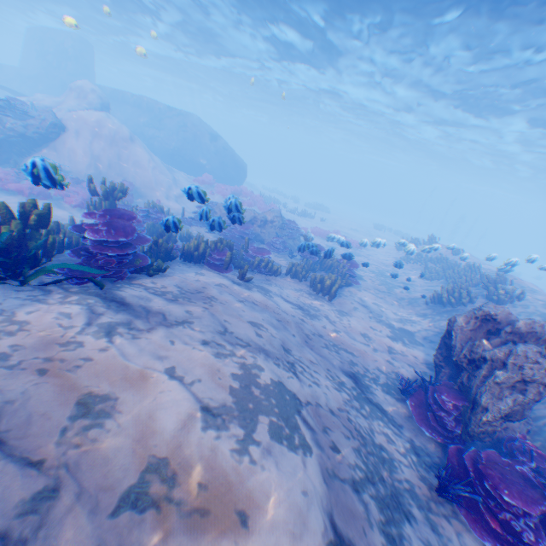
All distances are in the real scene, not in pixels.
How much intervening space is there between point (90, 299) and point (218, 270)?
15.4 ft

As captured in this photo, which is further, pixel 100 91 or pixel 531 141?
pixel 531 141

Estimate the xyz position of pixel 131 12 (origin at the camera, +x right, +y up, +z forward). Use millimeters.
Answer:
(-12340, 22778, 23859)

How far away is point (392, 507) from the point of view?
3.40 meters

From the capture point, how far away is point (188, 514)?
6.48ft

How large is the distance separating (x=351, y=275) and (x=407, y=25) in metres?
14.0

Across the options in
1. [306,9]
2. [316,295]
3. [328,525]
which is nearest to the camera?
[328,525]

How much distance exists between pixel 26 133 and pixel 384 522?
20897 millimetres

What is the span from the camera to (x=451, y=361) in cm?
610

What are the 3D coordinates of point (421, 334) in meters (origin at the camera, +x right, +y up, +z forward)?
(5.30, -2.21, 9.77)

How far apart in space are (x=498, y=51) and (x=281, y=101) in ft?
99.4

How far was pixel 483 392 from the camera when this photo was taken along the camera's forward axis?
4.98 meters

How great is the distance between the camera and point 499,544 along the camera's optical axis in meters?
3.77

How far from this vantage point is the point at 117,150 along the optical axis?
16375 mm

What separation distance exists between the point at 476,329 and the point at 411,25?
1708cm

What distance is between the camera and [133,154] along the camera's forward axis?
667 inches

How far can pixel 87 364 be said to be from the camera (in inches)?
114

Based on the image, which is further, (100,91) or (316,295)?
(100,91)

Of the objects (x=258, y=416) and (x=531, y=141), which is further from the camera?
(x=531, y=141)

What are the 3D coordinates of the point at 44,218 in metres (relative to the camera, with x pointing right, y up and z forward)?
(-4.39, 1.04, 5.25)

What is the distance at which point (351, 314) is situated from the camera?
32.1ft

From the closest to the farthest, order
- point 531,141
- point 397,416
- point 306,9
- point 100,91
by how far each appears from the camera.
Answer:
point 397,416 → point 306,9 → point 100,91 → point 531,141

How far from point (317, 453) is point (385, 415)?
2.88 m
